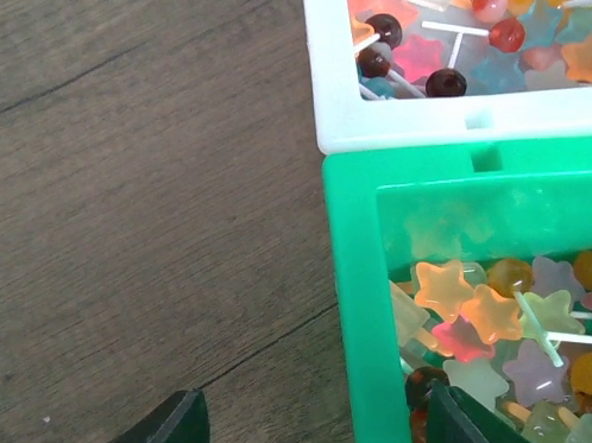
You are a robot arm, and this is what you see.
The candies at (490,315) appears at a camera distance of 149 millimetres.
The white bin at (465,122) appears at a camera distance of 101 millimetres.
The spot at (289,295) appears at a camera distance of 169 millimetres.
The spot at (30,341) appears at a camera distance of 164 millimetres.
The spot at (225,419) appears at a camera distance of 155 millimetres.
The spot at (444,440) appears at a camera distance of 78 millimetres.
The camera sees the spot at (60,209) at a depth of 180 millimetres.
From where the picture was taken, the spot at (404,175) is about 100 millimetres away.
